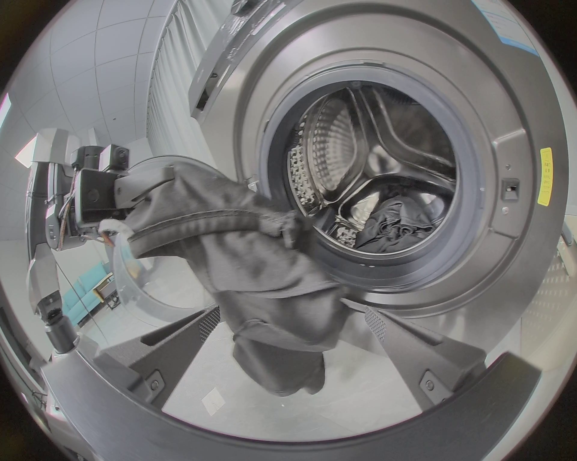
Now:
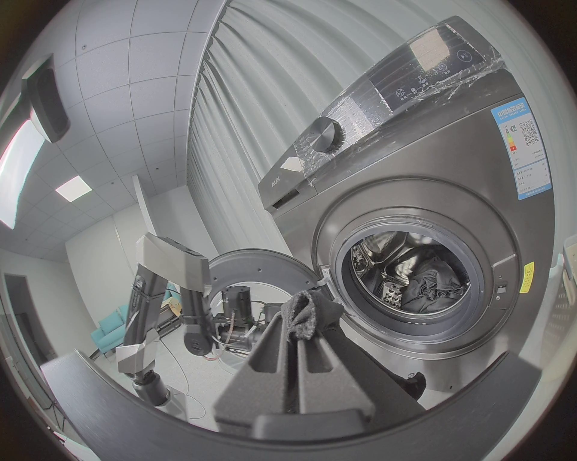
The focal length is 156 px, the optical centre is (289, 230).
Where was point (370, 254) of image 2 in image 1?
[322, 191]
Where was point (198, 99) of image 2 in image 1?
[165, 39]
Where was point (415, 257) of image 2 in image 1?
[374, 196]
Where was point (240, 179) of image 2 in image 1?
hidden
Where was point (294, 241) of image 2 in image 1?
[218, 149]
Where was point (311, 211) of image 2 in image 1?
[230, 95]
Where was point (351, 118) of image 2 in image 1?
out of view
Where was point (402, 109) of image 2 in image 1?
out of view
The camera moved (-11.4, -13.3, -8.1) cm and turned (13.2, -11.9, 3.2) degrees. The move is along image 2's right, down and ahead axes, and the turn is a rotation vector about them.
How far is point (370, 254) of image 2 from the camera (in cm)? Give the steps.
Same point in image 1: (322, 191)
Lens distortion: too large to triangulate
Depth ~ 64.2 cm
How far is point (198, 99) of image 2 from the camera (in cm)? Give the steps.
Same point in image 1: (165, 39)
Lens distortion: too large to triangulate
Depth ~ 161.8 cm
